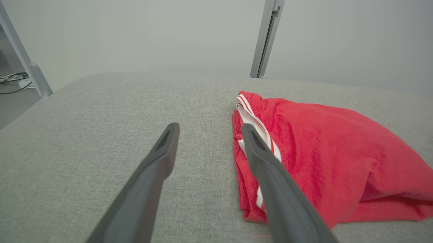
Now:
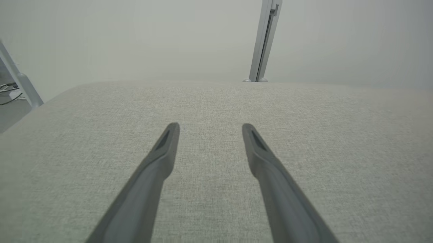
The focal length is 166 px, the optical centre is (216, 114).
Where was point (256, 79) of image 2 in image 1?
[257, 76]
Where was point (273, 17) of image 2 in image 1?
[275, 17]
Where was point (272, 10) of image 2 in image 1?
[274, 12]
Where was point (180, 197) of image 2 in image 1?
[184, 165]
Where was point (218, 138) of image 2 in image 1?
[218, 122]
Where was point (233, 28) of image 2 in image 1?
[236, 27]
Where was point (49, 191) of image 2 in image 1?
[73, 158]
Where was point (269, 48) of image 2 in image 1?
[270, 47]
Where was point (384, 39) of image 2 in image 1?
[382, 42]
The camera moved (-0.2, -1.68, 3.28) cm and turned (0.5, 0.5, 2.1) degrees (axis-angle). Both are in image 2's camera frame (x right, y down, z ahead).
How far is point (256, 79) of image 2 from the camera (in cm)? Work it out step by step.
Match in image 1: (257, 76)
Lens distortion: small
Corrected for the turn = (257, 76) rotated by (-0.5, -0.5, -2.1) degrees = (254, 76)
Shift in y = 76 - 79 = -3 px, too small to triangulate
Depth ≈ 69.7 cm
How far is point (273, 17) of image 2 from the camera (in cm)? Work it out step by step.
Match in image 1: (275, 17)
Lens distortion: small
Corrected for the turn = (275, 17) rotated by (-0.5, -0.5, -2.1) degrees = (270, 17)
Shift in x = 270 - 273 = -3 px, too small to triangulate
Depth ≈ 56.3 cm
